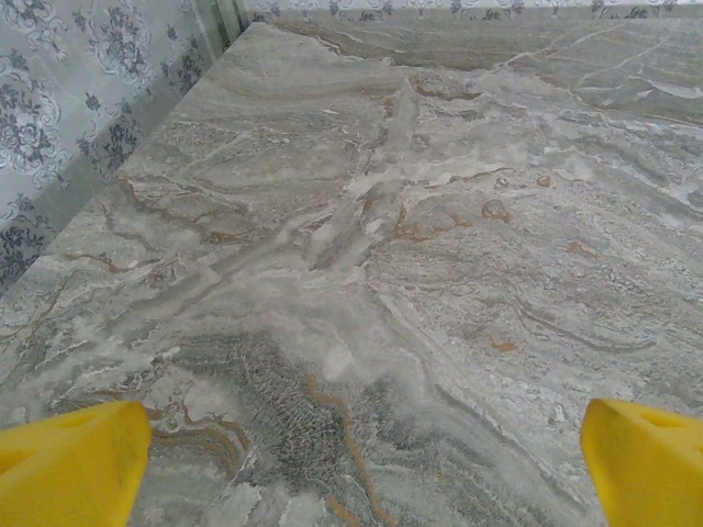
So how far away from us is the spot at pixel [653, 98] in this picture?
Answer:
26 cm
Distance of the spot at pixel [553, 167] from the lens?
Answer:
23 cm
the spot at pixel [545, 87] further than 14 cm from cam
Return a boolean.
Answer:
True
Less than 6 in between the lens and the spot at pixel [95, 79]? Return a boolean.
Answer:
False
